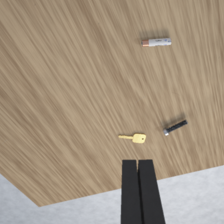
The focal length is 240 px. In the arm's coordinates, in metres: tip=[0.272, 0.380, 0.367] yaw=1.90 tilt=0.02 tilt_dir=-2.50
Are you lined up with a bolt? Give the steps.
Bolt: pixel (174, 127)
Spot straight below the gripper: (123, 3)
Gap right in the picture ≈ 0.104 m
Gap up in the picture ≈ -0.233 m
Picture right, in the arm's axes = (cos(yaw), sin(yaw)) = (cos(1.90), sin(1.90)) = (-0.323, 0.946)
Picture up, in the arm's axes = (-sin(yaw), cos(yaw)) = (-0.946, -0.323)
Move = gap right × picture right + gap up × picture up = 0.104 × (-0.323, 0.946) + (-0.233) × (-0.946, -0.323) = (0.187, 0.174) m
Goal = tip + move = (0.272, 0.380) + (0.187, 0.174) = (0.459, 0.554) m
Length of the move = √(0.187² + 0.174²) = 0.255 m
Lined up (within 0.02 m)? 0.255 ≥ 0.02, so no
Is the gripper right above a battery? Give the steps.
Battery: pixel (156, 42)
Spot straight below the gripper: (123, 3)
Gap right in the picture ≈ 0.051 m
Gap up in the picture ≈ -0.054 m
Picture right, in the arm's axes = (cos(yaw), sin(yaw)) = (cos(1.90), sin(1.90)) = (-0.323, 0.946)
Picture up, in the arm's axes = (-sin(yaw), cos(yaw)) = (-0.946, -0.323)
Move = gap right × picture right + gap up × picture up = 0.051 × (-0.323, 0.946) + (-0.054) × (-0.946, -0.323) = (0.035, 0.066) m
Goal = tip + move = (0.272, 0.380) + (0.035, 0.066) = (0.307, 0.446) m
Length of the move = √(0.035² + 0.066²) = 0.075 m
Lined up (within 0.02 m)? 0.075 ≥ 0.02, so no
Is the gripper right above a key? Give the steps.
Key: pixel (135, 137)
Spot straight below the gripper: (123, 3)
Gap right in the picture ≈ 0.027 m
Gap up in the picture ≈ -0.269 m
Picture right, in the arm's axes = (cos(yaw), sin(yaw)) = (cos(1.90), sin(1.90)) = (-0.323, 0.946)
Picture up, in the arm's axes = (-sin(yaw), cos(yaw)) = (-0.946, -0.323)
Move = gap right × picture right + gap up × picture up = 0.027 × (-0.323, 0.946) + (-0.269) × (-0.946, -0.323) = (0.246, 0.112) m
Goal = tip + move = (0.272, 0.380) + (0.246, 0.112) = (0.518, 0.492) m
Length of the move = √(0.246² + 0.112²) = 0.270 m
Lined up (within 0.02 m)? 0.270 ≥ 0.02, so no
